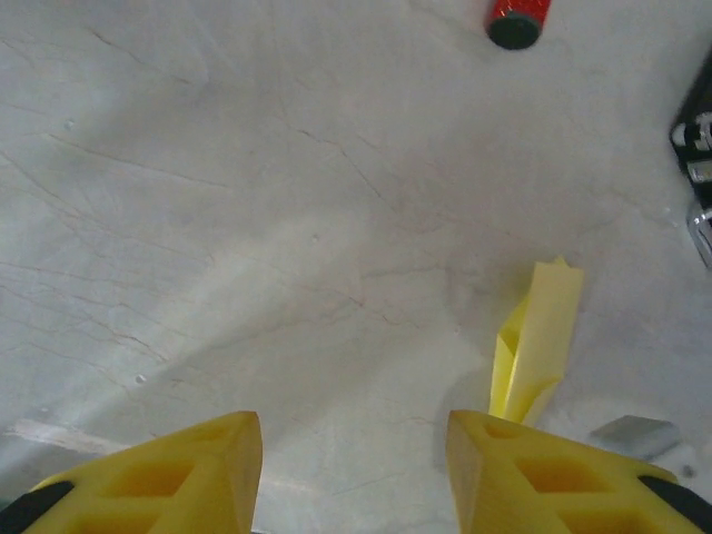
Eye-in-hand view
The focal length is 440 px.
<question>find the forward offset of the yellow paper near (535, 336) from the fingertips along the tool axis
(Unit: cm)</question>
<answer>22.6 centimeters</answer>
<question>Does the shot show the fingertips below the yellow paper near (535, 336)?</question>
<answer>yes</answer>
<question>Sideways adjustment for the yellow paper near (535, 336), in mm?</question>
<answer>right 151 millimeters</answer>
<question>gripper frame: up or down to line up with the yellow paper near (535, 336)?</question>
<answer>down</answer>
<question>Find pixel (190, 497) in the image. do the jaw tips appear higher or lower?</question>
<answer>higher</answer>
